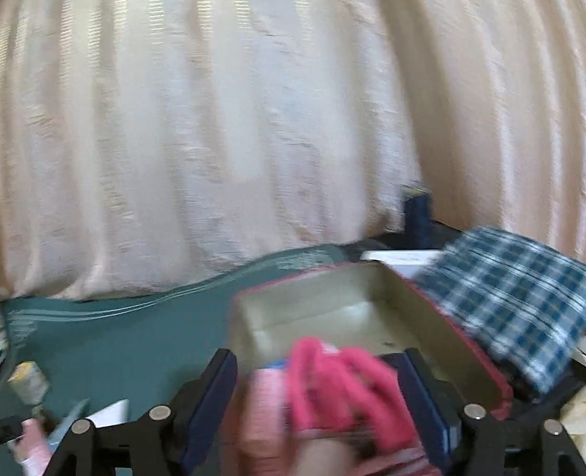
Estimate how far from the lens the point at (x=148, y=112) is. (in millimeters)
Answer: 368 millimeters
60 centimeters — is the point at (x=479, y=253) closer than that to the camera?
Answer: yes
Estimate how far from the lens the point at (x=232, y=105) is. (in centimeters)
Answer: 43.9 centimeters
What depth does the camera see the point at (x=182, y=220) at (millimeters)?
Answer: 450 millimeters
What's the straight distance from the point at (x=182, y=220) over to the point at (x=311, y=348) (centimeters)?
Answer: 31.1 centimeters
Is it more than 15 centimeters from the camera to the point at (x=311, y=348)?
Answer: yes
